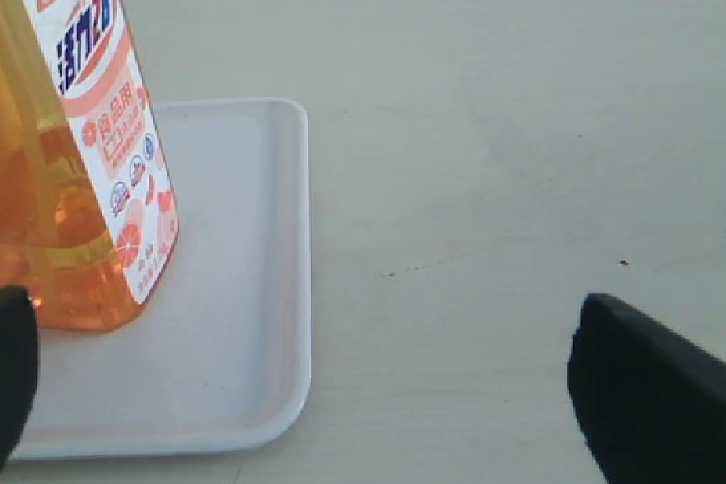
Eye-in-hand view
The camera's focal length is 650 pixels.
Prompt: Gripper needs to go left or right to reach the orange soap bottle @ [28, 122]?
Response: Left for the orange soap bottle @ [28, 122].

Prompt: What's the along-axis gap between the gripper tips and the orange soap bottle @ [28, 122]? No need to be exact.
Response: Approximately 15 cm.

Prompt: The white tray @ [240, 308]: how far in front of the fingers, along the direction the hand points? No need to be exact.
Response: About 19 cm.

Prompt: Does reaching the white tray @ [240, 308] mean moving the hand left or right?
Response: Left, as far as I can tell.

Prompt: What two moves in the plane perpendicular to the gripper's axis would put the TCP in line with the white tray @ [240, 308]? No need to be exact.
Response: Go 4 cm to the left and 12 cm down.

